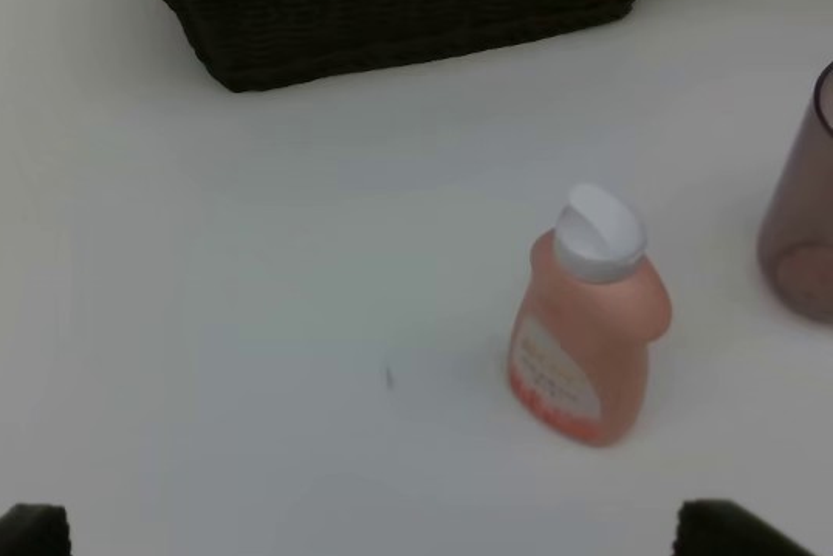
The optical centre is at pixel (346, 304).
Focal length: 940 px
Could you estimate the x, y, z coordinates of the cup relative to the camera? I'd like them in cm, and the axes are x right, y down, z forward.
(17.5, -3.1, 36.3)
Assuming camera axes x right, y down, z forward, what's the position vector of the bottle with respect to the gripper fingertips, in cm?
(7.7, -1.9, 19.4)
